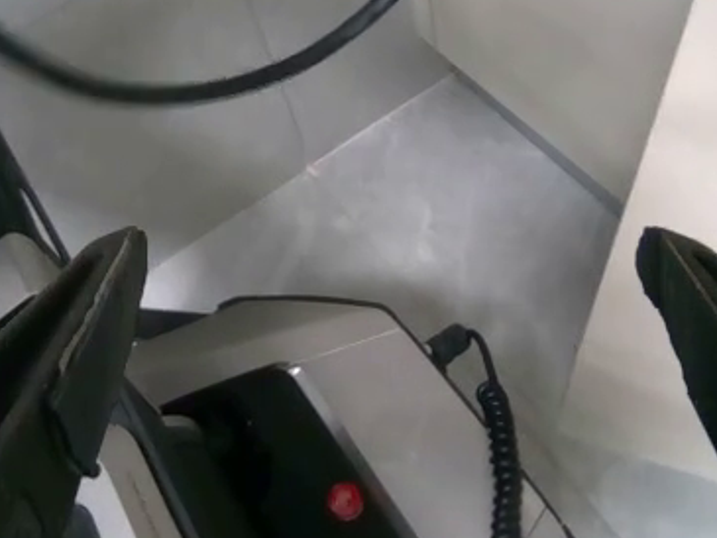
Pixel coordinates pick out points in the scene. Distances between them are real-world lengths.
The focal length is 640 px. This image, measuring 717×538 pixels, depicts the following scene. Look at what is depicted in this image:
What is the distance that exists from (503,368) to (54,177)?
56.1 centimetres

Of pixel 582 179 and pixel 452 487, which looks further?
pixel 582 179

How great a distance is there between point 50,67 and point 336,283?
0.42 metres

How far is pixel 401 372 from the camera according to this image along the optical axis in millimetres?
592

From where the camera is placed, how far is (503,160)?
88.3 cm

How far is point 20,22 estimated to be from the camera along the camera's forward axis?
58.1 centimetres

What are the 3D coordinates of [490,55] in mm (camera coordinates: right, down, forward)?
(154, -250, 752)

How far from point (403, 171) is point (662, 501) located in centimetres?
51.2

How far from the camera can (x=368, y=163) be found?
0.93m

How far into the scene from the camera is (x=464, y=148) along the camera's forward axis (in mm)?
905

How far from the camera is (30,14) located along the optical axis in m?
0.58

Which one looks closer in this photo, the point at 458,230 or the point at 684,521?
the point at 684,521

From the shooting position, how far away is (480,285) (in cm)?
81.1

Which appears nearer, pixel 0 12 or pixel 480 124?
pixel 0 12

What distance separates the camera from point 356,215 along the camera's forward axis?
0.90 m

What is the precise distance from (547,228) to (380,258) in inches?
8.58

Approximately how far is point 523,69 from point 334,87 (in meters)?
0.26

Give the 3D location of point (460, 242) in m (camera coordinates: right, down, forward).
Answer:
(0.133, -0.035, 0.843)

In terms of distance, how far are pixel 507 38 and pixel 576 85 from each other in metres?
0.10

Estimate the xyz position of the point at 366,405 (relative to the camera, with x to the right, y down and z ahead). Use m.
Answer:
(0.007, 0.123, 0.584)

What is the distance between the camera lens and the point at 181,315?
636mm
